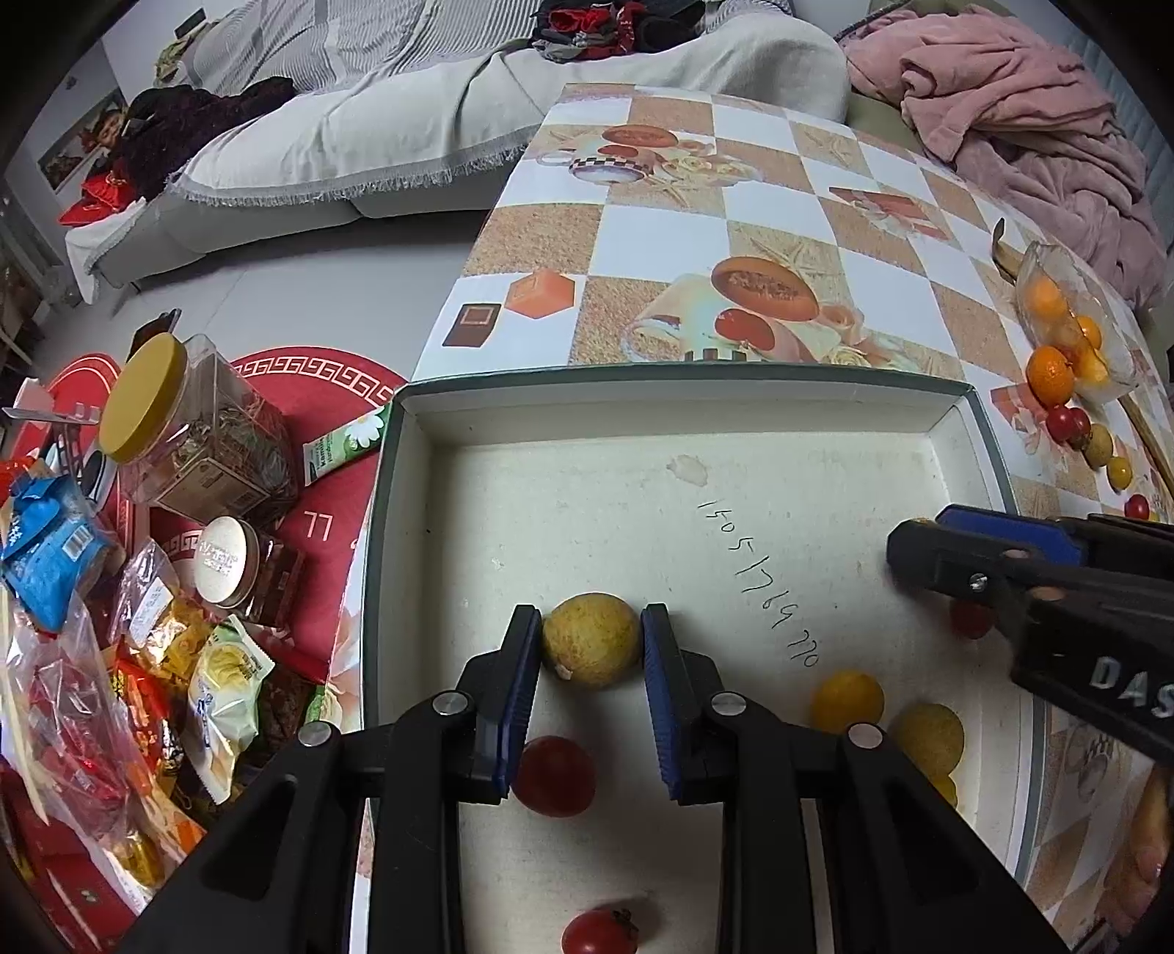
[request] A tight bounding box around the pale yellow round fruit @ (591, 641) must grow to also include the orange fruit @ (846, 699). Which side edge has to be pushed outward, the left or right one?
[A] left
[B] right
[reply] [B] right
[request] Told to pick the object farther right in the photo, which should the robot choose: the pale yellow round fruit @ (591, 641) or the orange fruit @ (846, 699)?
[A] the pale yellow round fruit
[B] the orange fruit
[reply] [B] the orange fruit
